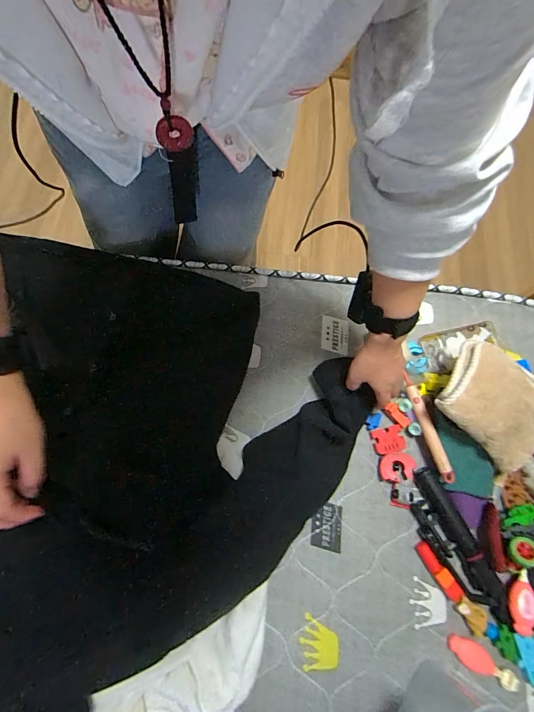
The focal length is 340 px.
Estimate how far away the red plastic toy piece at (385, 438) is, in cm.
55.5
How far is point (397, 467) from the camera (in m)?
0.526
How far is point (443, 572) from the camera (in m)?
0.491
